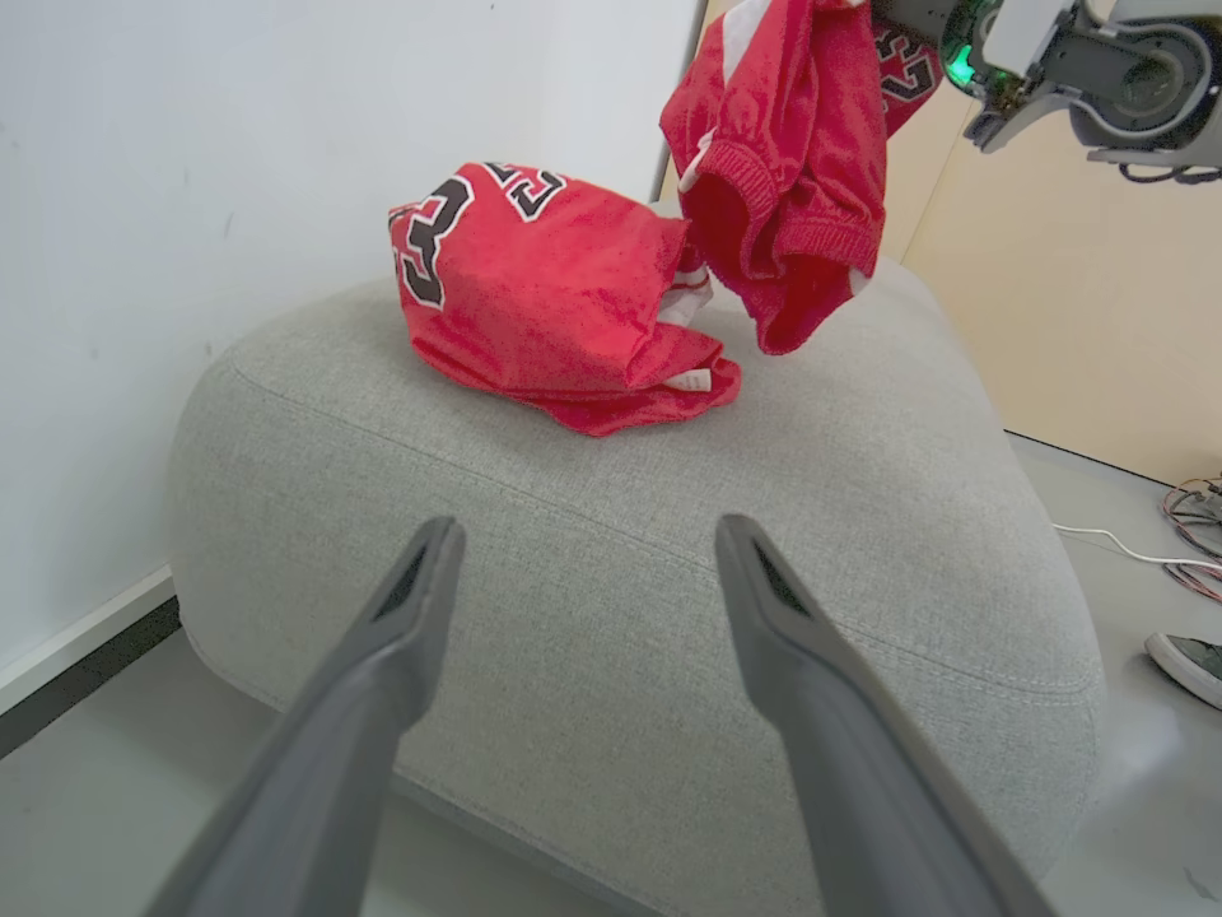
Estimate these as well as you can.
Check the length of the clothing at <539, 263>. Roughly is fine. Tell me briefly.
0.21 metres.
